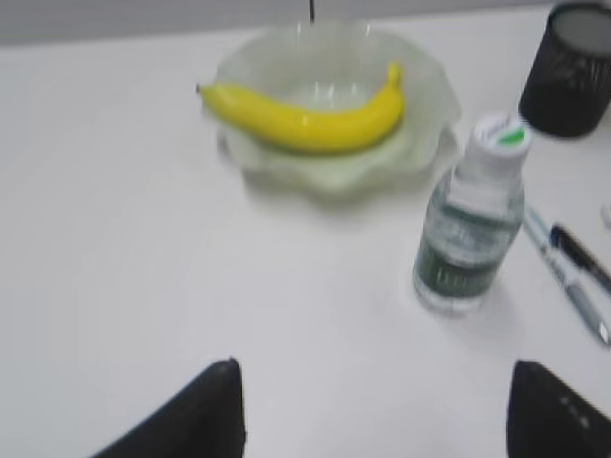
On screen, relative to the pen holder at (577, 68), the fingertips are lower.
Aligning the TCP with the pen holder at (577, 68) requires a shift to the right.
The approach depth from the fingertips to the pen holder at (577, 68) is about 38.6 centimetres.
